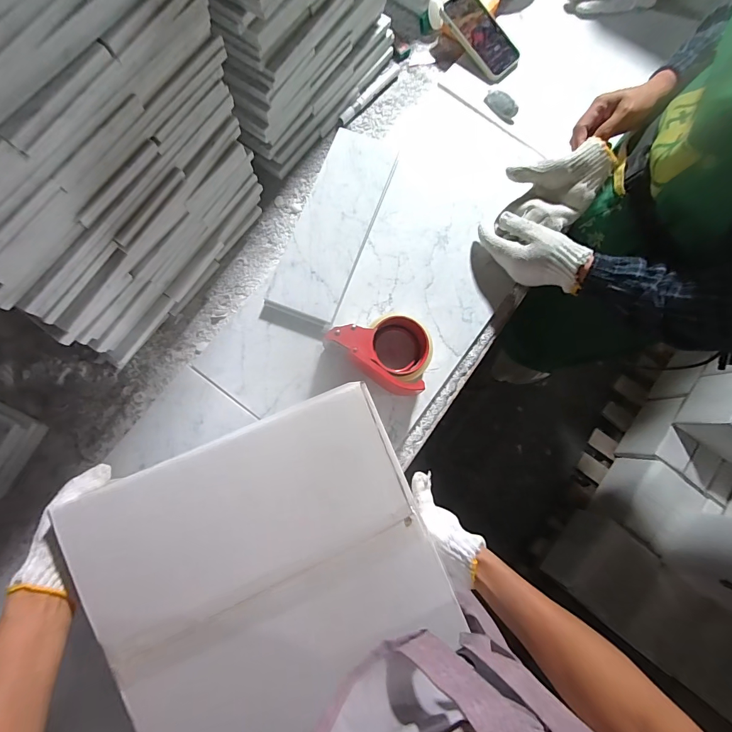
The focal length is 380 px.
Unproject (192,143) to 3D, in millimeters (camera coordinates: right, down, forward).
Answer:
(-190, -243, 411)

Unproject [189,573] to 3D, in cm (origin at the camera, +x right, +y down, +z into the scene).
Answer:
(-18.3, 21.6, 39.0)

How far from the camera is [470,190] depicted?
0.609 m

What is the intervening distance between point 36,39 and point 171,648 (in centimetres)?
52.3

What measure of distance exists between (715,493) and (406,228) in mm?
1265

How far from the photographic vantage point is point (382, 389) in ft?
1.736

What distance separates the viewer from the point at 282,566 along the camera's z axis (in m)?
0.406

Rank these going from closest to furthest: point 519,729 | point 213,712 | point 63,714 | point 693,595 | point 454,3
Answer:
point 519,729 → point 213,712 → point 63,714 → point 454,3 → point 693,595

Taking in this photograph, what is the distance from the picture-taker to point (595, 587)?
1.213 m

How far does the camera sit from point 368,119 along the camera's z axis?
25.37 inches

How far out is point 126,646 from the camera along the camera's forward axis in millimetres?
363

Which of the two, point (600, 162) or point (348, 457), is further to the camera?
point (600, 162)

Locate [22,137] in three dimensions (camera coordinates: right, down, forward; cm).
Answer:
(-25.7, -17.1, 28.1)

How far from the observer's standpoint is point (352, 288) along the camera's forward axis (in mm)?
560

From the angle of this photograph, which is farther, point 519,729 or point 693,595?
point 693,595

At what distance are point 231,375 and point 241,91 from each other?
376 mm

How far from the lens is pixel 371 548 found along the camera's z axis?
408mm

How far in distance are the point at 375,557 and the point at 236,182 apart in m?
0.501

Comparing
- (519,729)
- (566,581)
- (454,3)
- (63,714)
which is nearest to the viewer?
(519,729)

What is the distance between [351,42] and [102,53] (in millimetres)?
419

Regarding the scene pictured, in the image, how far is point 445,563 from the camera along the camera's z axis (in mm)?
447

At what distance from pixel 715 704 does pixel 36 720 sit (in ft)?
5.319

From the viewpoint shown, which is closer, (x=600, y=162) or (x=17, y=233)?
(x=17, y=233)
